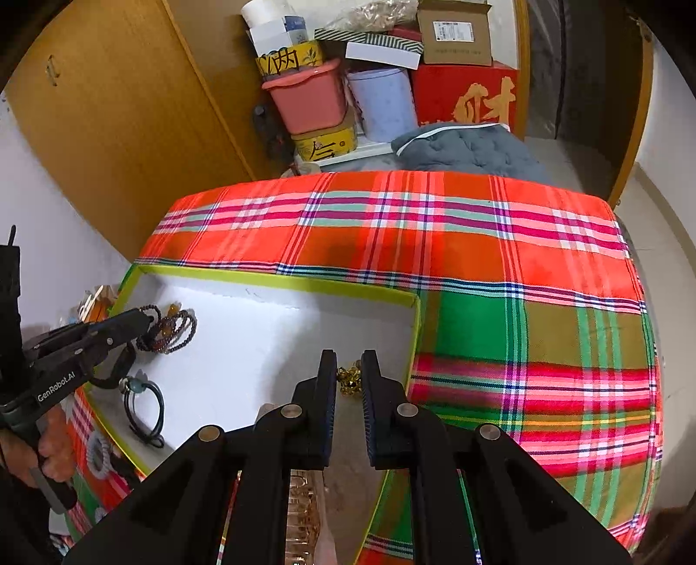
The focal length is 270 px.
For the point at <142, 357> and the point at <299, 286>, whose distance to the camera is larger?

the point at <142, 357>

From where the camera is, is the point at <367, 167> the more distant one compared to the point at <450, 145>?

yes

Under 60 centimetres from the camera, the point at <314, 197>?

yes

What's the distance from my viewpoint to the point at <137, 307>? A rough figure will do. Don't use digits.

twenty-two centimetres

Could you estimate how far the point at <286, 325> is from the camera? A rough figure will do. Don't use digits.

seventeen centimetres

